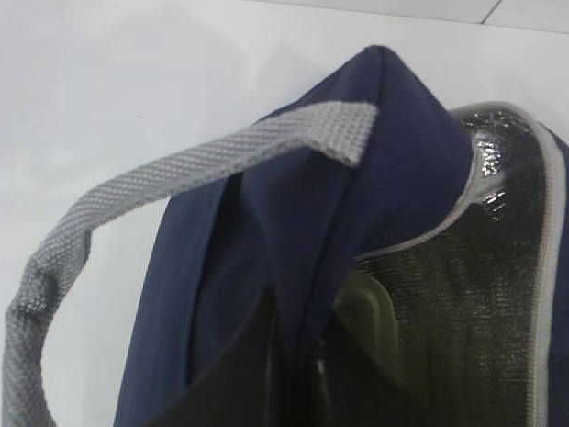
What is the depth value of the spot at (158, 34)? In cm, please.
41.7 cm
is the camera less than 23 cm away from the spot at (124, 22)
Nope
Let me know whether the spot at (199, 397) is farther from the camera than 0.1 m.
Nope
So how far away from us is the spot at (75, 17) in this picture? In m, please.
0.401 m
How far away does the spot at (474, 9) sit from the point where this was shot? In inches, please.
18.0 in
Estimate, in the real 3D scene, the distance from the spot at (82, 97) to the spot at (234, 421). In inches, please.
14.5 in
